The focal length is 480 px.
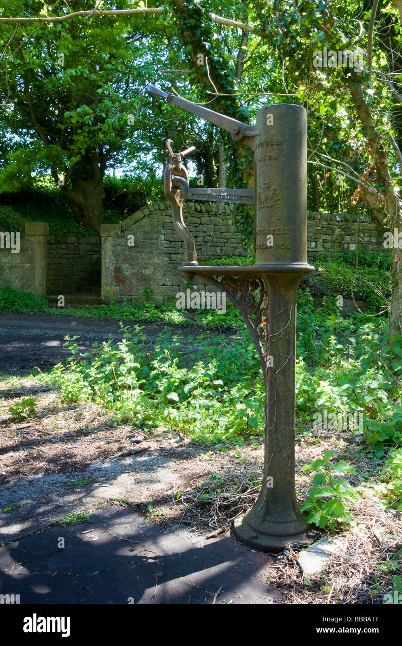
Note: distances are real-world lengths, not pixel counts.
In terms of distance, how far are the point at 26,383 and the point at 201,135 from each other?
1379 centimetres

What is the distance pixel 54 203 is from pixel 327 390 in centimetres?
1451

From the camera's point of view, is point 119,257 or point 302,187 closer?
point 302,187

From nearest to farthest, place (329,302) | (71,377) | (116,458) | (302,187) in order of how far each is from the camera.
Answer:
(302,187) → (116,458) → (71,377) → (329,302)

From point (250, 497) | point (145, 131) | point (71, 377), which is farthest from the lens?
point (145, 131)

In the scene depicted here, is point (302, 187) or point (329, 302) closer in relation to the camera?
point (302, 187)

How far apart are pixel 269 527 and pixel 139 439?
1841 millimetres

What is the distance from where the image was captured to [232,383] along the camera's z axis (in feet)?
18.8

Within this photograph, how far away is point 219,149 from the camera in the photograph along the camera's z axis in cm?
1580

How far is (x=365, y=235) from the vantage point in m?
15.9

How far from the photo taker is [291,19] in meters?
5.82

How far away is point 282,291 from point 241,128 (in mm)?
936

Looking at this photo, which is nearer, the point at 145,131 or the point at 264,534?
the point at 264,534

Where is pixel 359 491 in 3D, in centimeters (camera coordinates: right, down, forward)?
(99, 104, 301)

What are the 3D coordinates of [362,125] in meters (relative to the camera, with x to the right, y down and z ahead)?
(1.98, -2.42, 5.93)

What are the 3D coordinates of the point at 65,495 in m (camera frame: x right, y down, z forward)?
(-0.89, 1.13, 3.18)

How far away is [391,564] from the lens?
235cm

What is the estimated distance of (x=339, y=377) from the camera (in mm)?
4547

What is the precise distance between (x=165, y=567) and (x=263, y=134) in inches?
88.9

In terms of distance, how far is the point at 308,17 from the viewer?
5223 mm

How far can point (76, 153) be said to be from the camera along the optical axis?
13898mm

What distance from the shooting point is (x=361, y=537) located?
8.41ft

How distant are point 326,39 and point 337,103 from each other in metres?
0.90
